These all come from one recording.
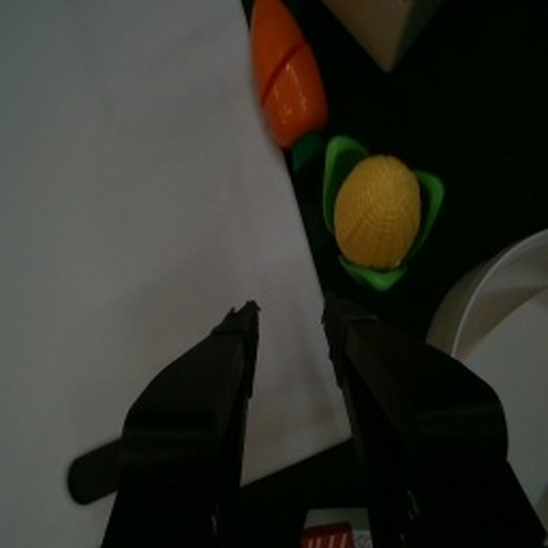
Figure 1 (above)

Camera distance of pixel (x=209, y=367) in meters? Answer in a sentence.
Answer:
The depth at pixel (x=209, y=367) is 0.092 m.
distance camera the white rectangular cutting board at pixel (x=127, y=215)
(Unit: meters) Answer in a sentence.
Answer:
The white rectangular cutting board at pixel (x=127, y=215) has a depth from the camera of 0.223 m.
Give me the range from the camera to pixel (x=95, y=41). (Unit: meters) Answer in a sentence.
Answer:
Relative to the camera, pixel (x=95, y=41) sits at a depth of 0.237 m.
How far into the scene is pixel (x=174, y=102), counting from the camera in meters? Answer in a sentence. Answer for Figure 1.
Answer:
Looking through the camera, pixel (x=174, y=102) is about 0.228 m away.
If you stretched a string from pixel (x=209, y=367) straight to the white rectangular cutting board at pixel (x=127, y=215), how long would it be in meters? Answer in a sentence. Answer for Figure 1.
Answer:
A string stretched from pixel (x=209, y=367) to the white rectangular cutting board at pixel (x=127, y=215) would measure 0.161 m.
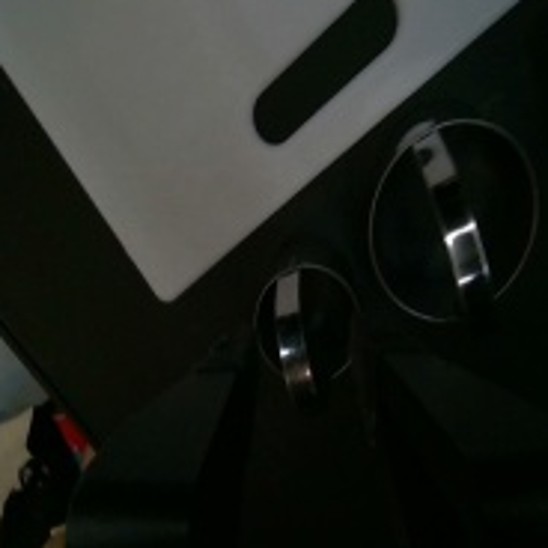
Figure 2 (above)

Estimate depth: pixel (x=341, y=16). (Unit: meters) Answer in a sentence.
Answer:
From where the picture was taken, pixel (x=341, y=16) is about 0.232 m away.
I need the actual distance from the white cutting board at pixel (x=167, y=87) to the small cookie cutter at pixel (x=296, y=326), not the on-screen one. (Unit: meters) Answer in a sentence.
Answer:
Taking depth into account, the white cutting board at pixel (x=167, y=87) and the small cookie cutter at pixel (x=296, y=326) are 0.120 m apart.
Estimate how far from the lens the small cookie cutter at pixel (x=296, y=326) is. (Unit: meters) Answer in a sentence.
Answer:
From where the picture was taken, the small cookie cutter at pixel (x=296, y=326) is about 0.218 m away.
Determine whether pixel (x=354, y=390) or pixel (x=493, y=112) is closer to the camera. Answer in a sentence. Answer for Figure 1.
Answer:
The nearer to the camera, of pixel (x=354, y=390) and pixel (x=493, y=112), is pixel (x=354, y=390).
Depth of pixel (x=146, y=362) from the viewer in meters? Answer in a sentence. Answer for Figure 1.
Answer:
The camera sees pixel (x=146, y=362) at a depth of 0.213 m.
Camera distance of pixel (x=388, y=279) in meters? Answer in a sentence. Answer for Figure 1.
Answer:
Pixel (x=388, y=279) sits 0.186 m from the camera.
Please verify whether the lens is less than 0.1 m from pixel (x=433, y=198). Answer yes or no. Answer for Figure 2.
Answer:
no
